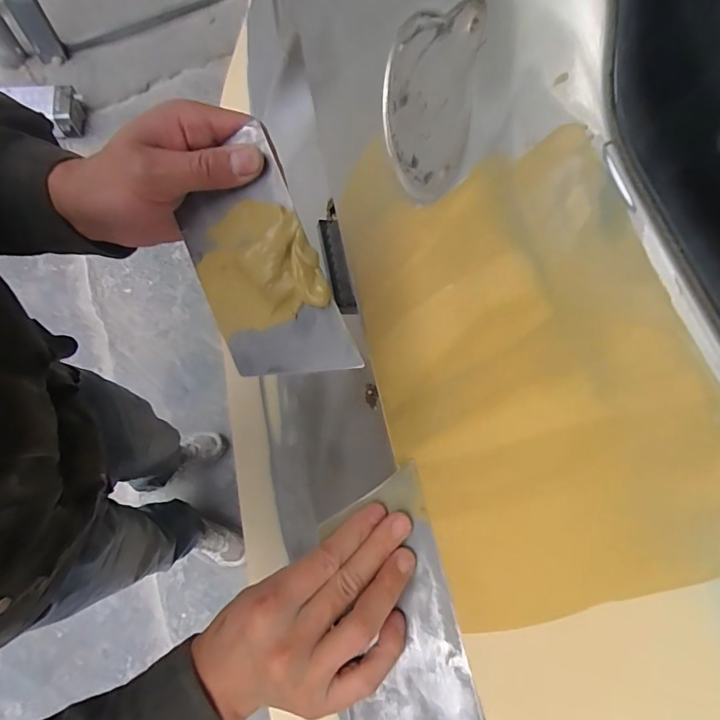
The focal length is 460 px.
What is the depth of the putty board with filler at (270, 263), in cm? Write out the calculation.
Edge pixels: (250, 120), (354, 369)
Actual span: about 14.8 cm
Span in pixels = sqrt((354 - 250)^2 + (369 - 120)^2) = 270 px
Distance = focal length * actual span / span in pixels = 460 * 14.8 / 270 = 25.2 cm
